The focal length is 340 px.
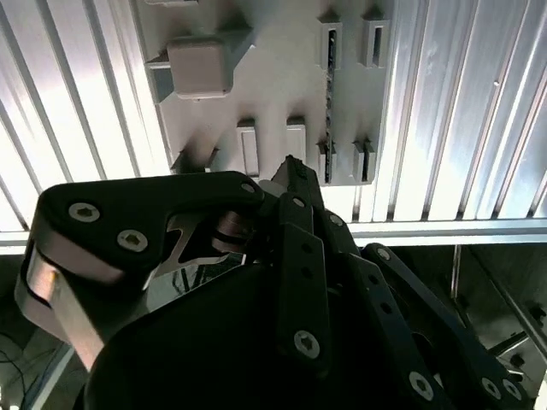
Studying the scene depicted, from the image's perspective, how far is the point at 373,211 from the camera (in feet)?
1.266

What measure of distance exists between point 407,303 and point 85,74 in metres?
0.334

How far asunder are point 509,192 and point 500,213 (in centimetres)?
2.7

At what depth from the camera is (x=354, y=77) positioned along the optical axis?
0.301 meters

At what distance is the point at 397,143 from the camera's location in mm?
338

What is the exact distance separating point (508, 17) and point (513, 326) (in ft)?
5.324

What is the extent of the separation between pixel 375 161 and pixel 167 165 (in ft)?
0.701

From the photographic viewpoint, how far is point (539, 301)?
140.6 centimetres

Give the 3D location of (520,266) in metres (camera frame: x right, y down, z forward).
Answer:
(0.978, 0.255, 1.318)

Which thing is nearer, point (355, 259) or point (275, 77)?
point (355, 259)

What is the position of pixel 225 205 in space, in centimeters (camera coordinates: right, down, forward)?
(-1.5, 0.1, 10.6)

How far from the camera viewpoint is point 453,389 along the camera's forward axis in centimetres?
8.5

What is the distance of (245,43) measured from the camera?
24.6 centimetres

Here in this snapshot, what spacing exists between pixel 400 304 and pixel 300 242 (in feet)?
0.130

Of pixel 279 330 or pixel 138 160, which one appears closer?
pixel 279 330

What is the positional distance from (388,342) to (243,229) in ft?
0.186

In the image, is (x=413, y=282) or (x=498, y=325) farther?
(x=498, y=325)

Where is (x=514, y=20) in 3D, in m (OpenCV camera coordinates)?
(0.201, -0.150, 0.277)

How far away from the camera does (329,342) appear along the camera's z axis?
6.9 cm

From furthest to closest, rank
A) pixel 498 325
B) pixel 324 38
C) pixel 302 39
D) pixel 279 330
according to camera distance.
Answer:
pixel 498 325, pixel 302 39, pixel 324 38, pixel 279 330

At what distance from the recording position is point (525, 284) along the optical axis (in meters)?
1.363

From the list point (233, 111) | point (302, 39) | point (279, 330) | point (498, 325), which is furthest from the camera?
point (498, 325)

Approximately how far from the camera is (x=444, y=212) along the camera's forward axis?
1.252 ft
